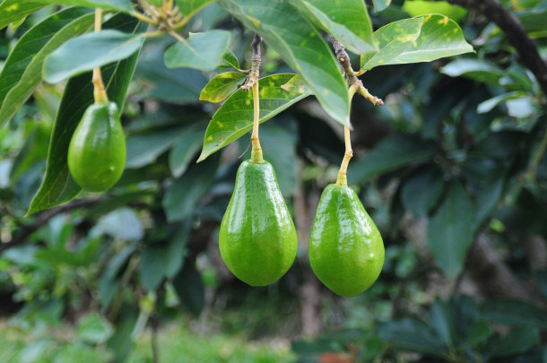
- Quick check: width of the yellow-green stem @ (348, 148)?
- 0.007 metres.
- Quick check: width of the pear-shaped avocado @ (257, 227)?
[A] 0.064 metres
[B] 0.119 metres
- [A] 0.064 metres
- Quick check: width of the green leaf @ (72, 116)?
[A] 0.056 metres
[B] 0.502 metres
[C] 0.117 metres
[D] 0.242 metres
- [A] 0.056 metres
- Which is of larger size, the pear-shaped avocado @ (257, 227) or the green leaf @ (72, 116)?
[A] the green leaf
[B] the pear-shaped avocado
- [A] the green leaf
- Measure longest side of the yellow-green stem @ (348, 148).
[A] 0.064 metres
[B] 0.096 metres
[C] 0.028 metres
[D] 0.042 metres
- [B] 0.096 metres
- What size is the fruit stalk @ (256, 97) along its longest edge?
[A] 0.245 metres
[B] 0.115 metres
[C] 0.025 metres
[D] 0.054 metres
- [B] 0.115 metres
